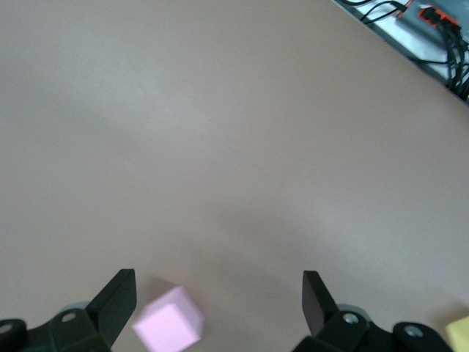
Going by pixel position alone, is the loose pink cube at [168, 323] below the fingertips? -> Yes.
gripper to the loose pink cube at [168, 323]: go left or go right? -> Should be left.
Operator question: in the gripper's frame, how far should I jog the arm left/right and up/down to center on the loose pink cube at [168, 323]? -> Go 84 mm left and 153 mm down.
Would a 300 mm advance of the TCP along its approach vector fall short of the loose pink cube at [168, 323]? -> no
